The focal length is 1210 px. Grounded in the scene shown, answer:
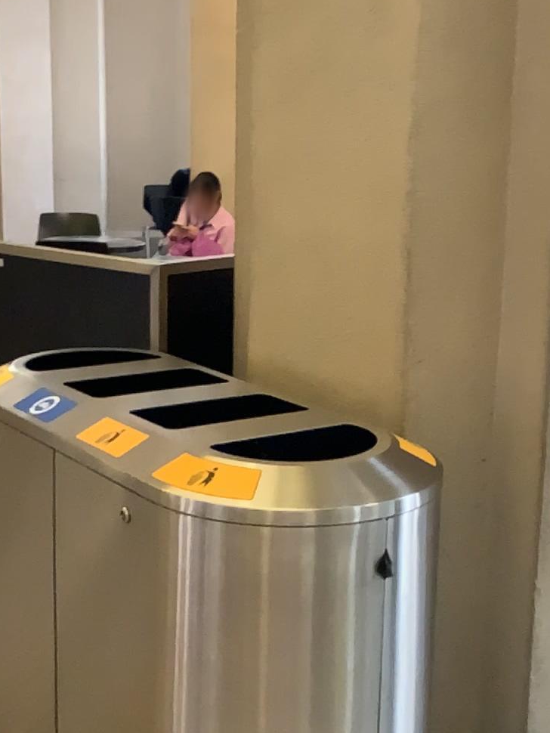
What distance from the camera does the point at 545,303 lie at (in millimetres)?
2163

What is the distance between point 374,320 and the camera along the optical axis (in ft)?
7.69

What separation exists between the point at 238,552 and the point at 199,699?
9.9 inches

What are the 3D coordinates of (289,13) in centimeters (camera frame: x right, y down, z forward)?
(3, -72, 246)

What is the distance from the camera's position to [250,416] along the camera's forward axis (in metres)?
2.29

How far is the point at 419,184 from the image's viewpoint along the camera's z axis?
2215mm

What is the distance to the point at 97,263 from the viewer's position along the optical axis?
3.06 meters

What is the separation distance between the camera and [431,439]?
2334 mm

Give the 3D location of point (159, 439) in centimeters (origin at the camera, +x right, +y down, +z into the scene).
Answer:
(-20, 12, 207)

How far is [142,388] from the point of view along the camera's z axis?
7.95ft

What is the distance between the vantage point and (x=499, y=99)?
2205mm

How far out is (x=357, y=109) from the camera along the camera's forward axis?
232cm

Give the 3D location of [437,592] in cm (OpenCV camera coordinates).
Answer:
(33, 45, 243)
